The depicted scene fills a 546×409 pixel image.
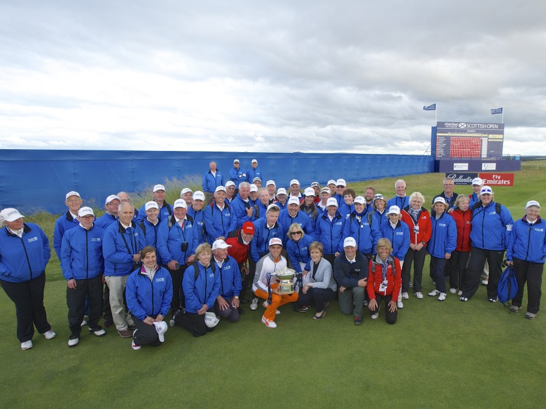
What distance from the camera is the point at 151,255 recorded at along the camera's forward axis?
4.64 meters

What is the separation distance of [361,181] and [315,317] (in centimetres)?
2639

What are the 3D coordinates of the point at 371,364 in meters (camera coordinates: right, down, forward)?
(1.19, 1.93, 4.14)

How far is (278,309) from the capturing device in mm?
5960

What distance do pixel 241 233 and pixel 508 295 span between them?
177 inches

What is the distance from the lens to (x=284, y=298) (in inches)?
217

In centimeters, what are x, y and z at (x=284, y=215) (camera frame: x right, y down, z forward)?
(22, 21, 639)

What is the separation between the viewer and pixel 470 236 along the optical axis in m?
6.09

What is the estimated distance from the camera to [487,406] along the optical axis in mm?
3420

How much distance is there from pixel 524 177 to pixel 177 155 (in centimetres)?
3312

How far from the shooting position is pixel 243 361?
4.30 metres

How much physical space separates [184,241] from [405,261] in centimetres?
393

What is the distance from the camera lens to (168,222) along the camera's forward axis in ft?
17.8

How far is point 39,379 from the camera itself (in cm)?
410

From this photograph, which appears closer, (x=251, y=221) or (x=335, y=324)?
(x=335, y=324)

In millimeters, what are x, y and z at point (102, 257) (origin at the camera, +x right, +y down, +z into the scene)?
(-2478, 778, 5013)

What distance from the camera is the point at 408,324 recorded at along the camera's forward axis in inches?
203

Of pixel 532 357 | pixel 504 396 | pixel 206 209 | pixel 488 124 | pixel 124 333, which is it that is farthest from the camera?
pixel 488 124

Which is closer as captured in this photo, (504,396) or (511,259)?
(504,396)

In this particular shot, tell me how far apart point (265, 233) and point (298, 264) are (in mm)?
844

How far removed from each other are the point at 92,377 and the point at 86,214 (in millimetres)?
2068

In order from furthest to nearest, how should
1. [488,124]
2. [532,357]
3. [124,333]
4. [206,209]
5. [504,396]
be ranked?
[488,124] > [206,209] > [124,333] > [532,357] > [504,396]

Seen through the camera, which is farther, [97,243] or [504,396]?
[97,243]
